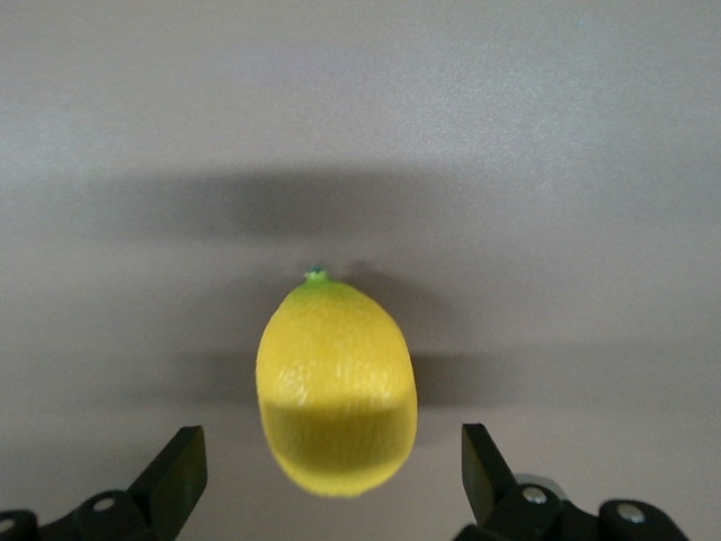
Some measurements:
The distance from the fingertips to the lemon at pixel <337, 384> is 22 mm.
